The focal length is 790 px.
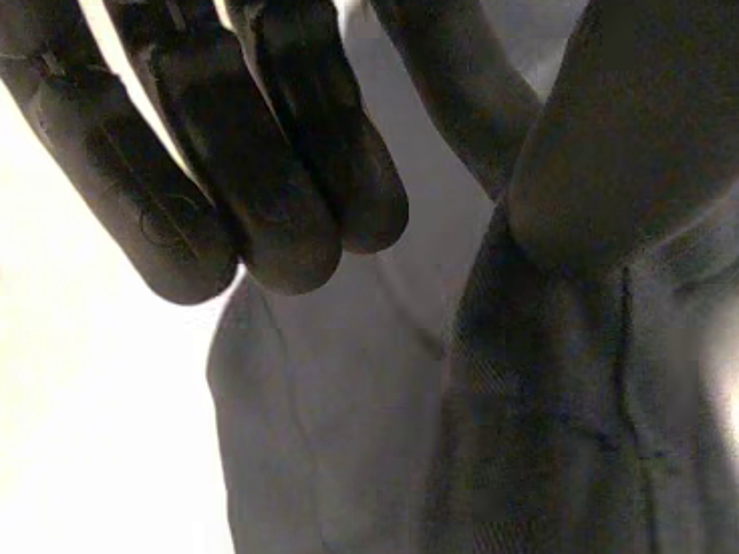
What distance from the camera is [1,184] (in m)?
0.582

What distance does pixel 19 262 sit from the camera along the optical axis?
0.598 m

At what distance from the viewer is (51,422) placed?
62.8cm

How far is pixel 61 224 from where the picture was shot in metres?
0.606

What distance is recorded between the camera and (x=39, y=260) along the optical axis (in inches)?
23.77

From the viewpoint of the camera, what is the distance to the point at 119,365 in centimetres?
61.3
